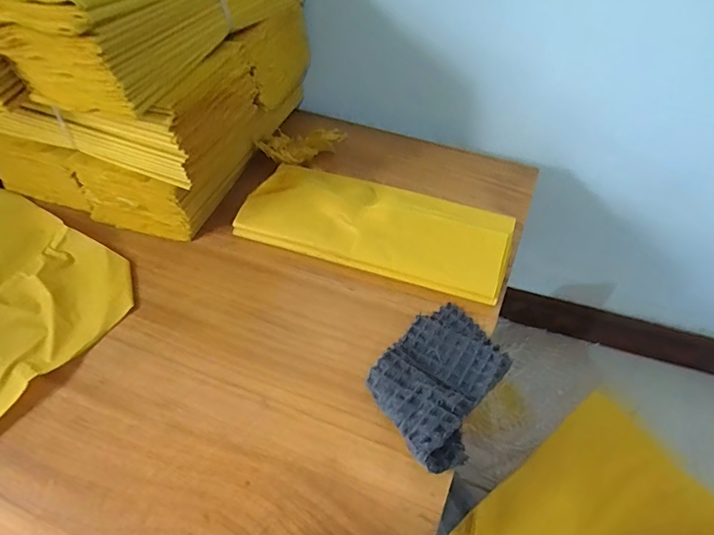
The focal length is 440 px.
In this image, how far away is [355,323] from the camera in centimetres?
47.8

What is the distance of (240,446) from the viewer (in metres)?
0.394

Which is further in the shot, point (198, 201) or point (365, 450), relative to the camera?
point (198, 201)

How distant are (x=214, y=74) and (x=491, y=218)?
0.339 m

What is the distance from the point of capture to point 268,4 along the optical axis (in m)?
0.529

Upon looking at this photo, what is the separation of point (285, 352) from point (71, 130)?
34.1cm

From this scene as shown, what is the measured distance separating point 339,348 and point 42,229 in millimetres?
394

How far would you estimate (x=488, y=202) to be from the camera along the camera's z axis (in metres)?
0.592

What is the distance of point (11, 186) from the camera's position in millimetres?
606

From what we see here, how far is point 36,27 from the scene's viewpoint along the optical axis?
0.393m

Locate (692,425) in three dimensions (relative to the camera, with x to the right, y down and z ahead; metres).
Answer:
(0.611, 0.288, 0.761)

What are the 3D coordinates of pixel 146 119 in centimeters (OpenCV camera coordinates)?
(-19.5, -13.9, 43.0)

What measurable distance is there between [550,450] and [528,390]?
0.250 m

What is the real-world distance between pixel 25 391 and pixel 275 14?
0.482 meters

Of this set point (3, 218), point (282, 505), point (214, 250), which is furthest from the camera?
point (3, 218)

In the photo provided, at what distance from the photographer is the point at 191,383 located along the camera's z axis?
435 millimetres

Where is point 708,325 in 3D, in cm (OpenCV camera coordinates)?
(67.0, 11.0, 79.5)

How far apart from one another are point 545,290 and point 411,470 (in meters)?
0.642

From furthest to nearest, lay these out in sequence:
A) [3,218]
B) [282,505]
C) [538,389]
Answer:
1. [538,389]
2. [3,218]
3. [282,505]

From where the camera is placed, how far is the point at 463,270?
0.488 m

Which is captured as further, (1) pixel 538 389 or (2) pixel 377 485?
(1) pixel 538 389

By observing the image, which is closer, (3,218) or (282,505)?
(282,505)

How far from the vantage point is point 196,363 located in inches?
17.61
